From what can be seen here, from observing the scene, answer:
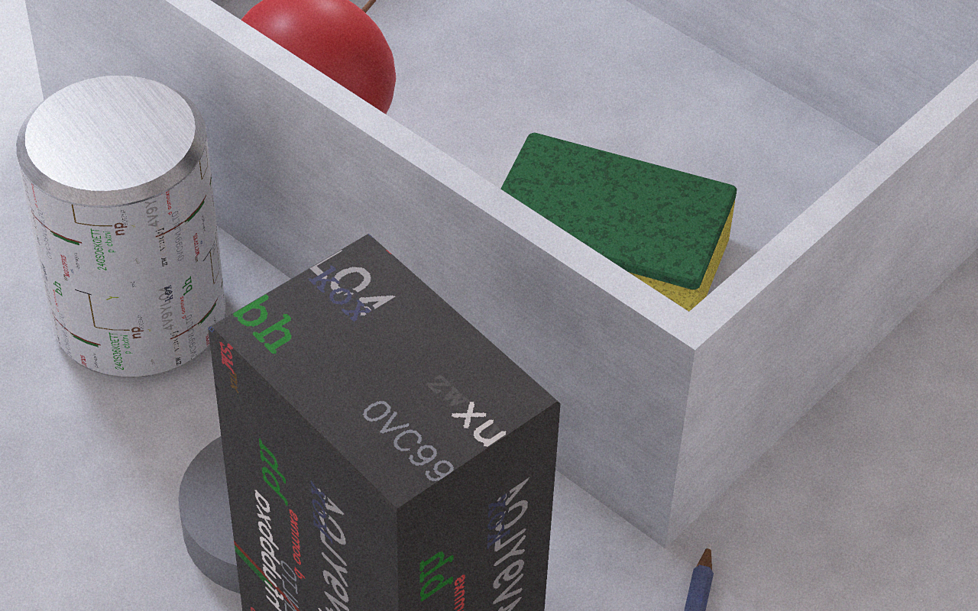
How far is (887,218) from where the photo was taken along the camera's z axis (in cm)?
79.2

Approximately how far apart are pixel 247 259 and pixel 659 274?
18.6 cm

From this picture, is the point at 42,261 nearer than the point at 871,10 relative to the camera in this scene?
Yes

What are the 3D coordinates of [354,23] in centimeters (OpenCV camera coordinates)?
(-5.7, -11.9, 85.2)

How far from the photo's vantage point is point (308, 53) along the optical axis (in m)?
0.840

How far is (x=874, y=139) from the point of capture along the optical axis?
0.949 metres

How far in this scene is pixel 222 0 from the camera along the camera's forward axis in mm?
1004

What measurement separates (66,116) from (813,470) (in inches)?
13.08

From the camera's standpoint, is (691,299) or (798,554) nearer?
(798,554)

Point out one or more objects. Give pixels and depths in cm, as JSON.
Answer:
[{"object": "can", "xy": [124, 224], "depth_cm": 77.6}]

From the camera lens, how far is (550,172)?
34.80 inches

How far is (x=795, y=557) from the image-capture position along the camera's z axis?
79.4 centimetres

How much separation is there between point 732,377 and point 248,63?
232mm

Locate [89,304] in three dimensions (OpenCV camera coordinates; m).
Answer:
(-0.161, 0.000, 0.811)

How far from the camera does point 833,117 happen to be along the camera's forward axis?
0.960 m

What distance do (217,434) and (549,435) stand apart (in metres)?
0.247

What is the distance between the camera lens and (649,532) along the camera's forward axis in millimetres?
797

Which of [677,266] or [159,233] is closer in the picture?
[159,233]
